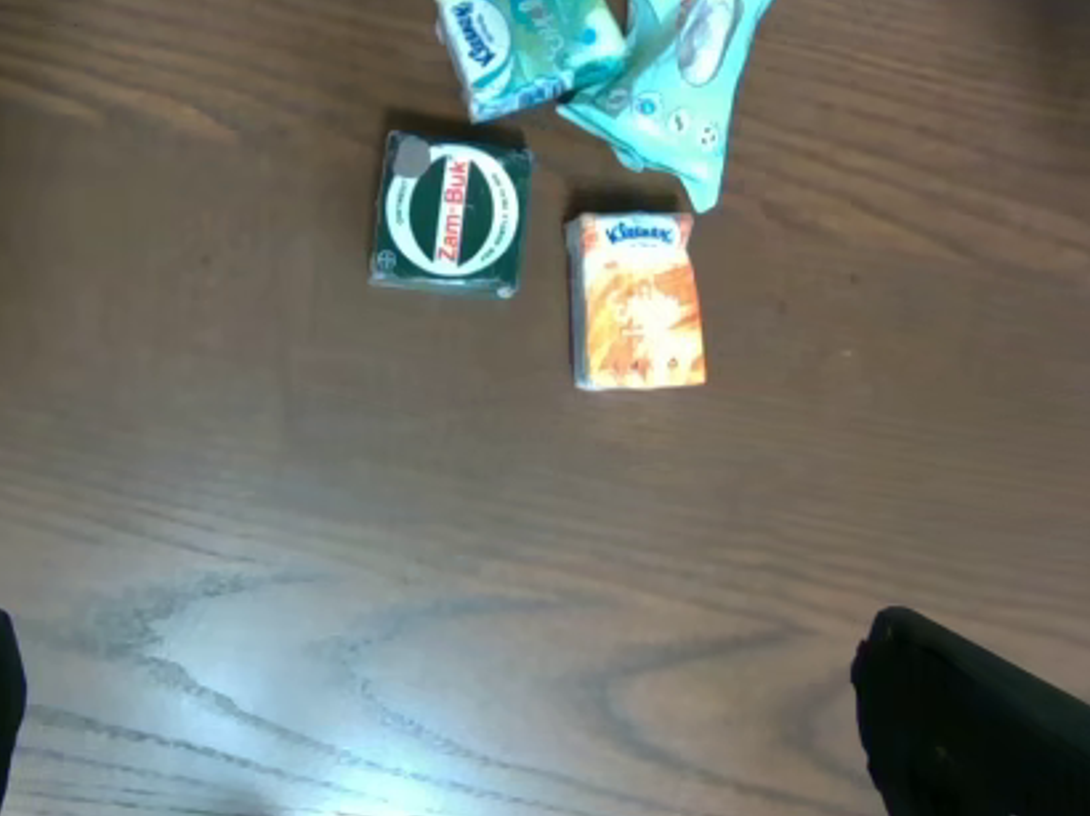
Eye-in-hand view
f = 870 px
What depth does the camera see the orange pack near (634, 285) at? 0.356 meters.
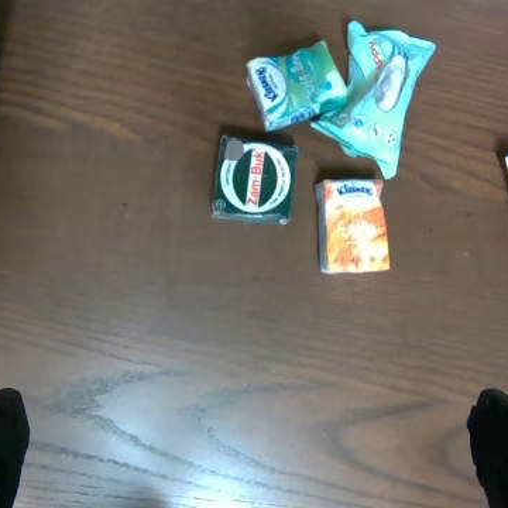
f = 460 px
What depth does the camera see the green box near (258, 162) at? 0.362 meters.
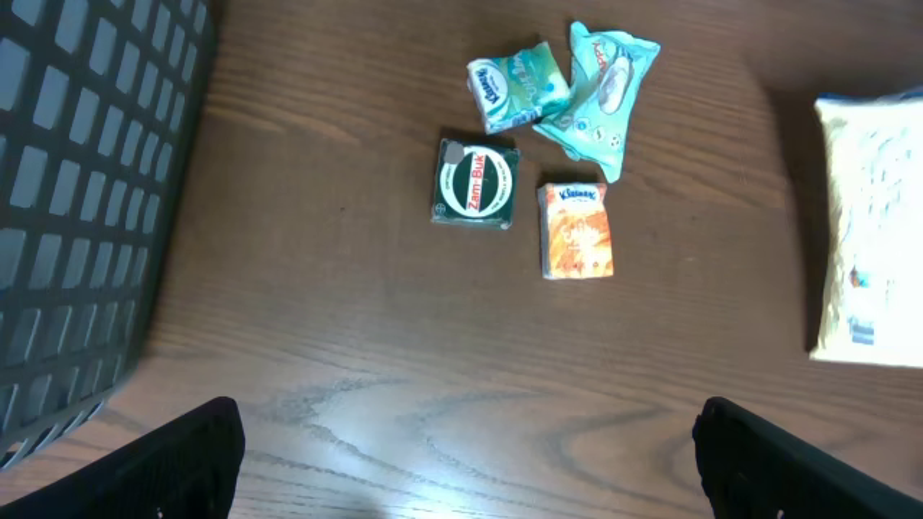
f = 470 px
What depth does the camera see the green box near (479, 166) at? 0.362 meters.
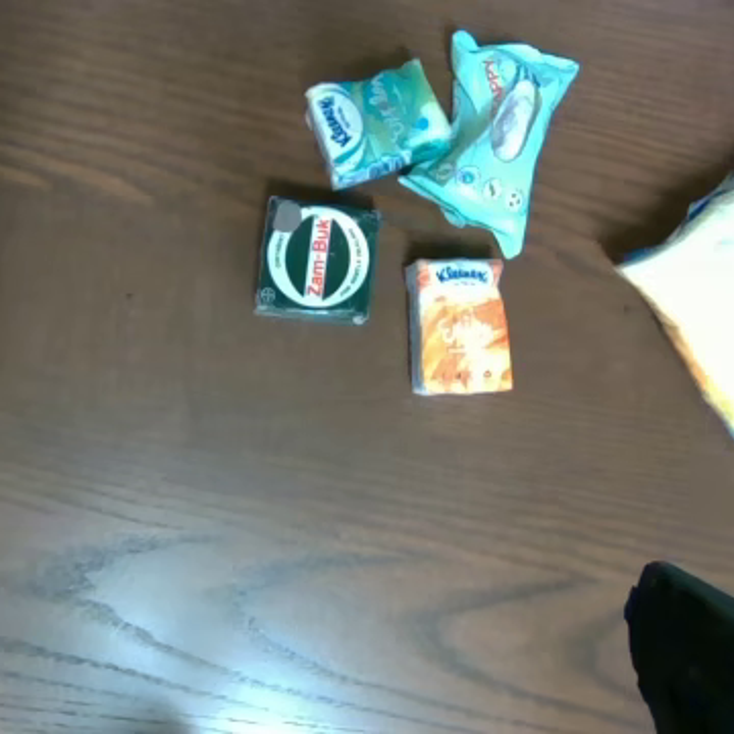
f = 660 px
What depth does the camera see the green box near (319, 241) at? 0.362 meters.
